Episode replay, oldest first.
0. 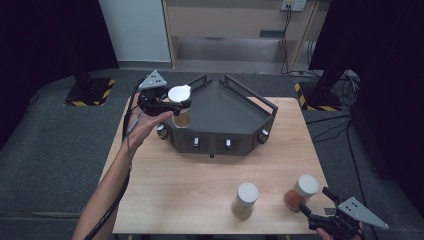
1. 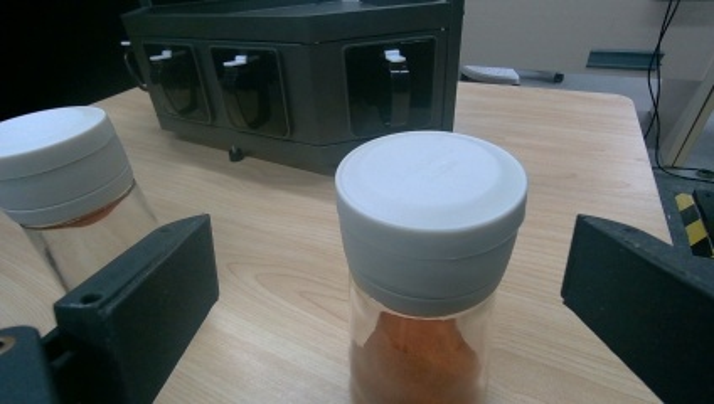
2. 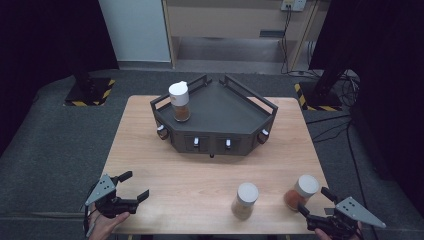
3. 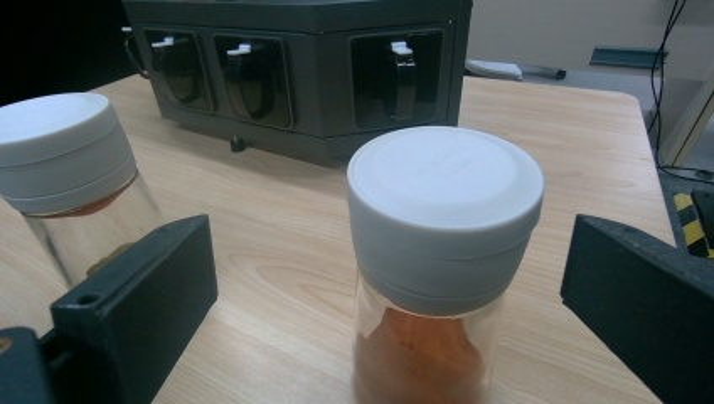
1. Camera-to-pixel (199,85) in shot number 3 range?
Estimated at 424 millimetres.
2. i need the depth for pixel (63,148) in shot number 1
The depth is 166 millimetres.
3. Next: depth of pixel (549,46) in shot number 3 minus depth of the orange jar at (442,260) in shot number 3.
1357 millimetres more distance.
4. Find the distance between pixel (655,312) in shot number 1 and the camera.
Depth: 68 millimetres.
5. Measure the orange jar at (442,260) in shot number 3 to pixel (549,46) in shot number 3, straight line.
roughly 1678 millimetres
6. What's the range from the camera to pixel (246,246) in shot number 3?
Estimated at 304 millimetres.
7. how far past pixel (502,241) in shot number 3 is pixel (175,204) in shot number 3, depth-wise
258 millimetres.
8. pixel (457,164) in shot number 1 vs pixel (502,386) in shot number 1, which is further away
That's pixel (502,386) in shot number 1.
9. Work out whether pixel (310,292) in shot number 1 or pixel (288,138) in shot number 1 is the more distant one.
It's pixel (288,138) in shot number 1.
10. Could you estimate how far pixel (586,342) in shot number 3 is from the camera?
It's roughly 220 millimetres from the lens.
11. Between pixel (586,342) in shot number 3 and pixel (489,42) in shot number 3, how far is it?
Approximately 1602 millimetres.
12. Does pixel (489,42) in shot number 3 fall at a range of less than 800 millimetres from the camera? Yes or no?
no
